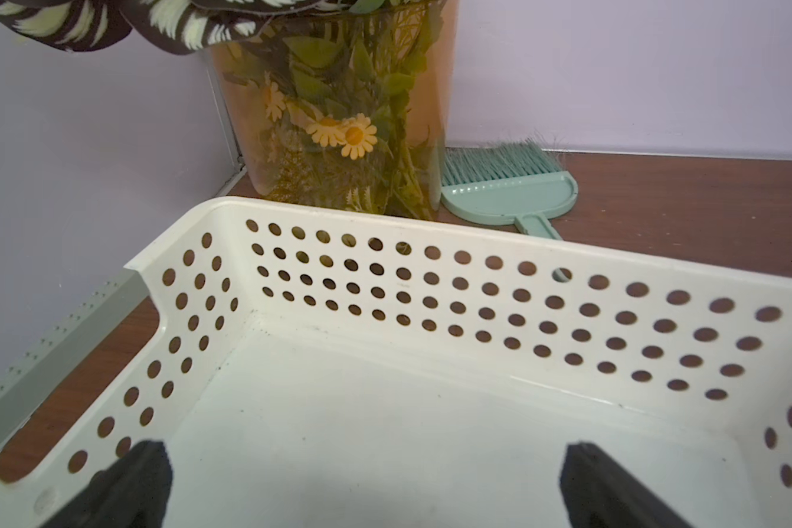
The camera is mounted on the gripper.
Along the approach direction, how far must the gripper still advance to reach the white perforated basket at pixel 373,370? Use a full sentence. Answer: Projected onto the approach axis, the distance from the fingertips to the white perforated basket at pixel 373,370 comes to 10.9 centimeters.
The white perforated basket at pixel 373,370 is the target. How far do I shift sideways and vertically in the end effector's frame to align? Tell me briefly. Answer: Go 0.6 centimeters to the right and 8.9 centimeters down.
